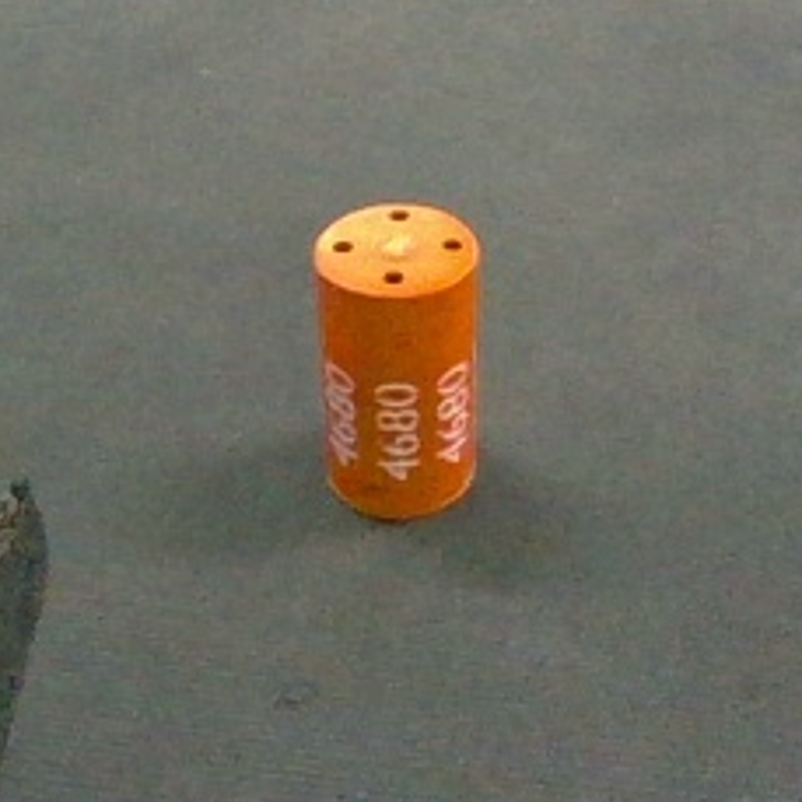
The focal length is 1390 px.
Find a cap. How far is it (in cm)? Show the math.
Pixel: (401, 362)
Opposite edges: (397, 204), (397, 520)
Span in pixels = 520 - 204 = 316 px
Physical span ≈ 9.1 cm
Depth = focal length * physical span / span in pixels = 1390 * 9.1 / 316 = 40.0 cm
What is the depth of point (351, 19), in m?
0.73
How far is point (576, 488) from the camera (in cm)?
41.6
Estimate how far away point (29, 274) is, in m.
0.52
